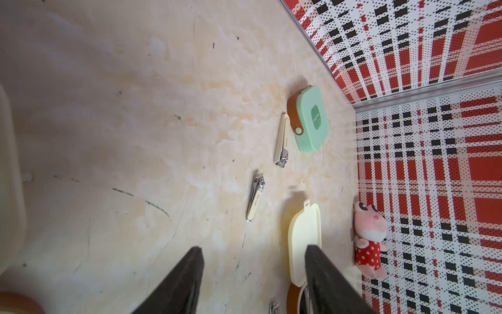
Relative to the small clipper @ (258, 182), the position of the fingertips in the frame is lower.
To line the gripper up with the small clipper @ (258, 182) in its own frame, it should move 0.01m right and 0.05m down.
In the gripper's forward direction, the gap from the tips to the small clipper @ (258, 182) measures 0.13m.
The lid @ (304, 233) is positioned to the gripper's right.
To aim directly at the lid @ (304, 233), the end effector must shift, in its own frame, down.
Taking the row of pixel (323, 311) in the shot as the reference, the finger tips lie above it.
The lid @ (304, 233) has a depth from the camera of 0.33m.
